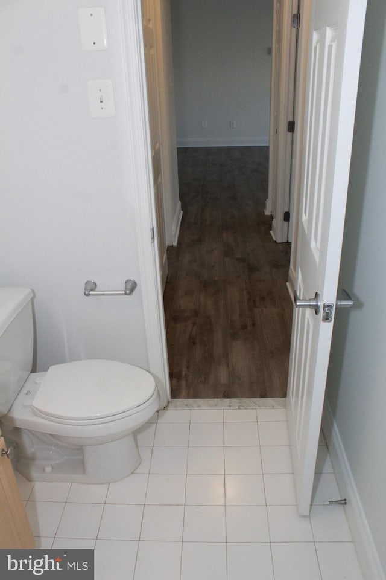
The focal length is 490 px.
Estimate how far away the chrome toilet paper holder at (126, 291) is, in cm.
192.1
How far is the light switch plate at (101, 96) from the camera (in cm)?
166.4
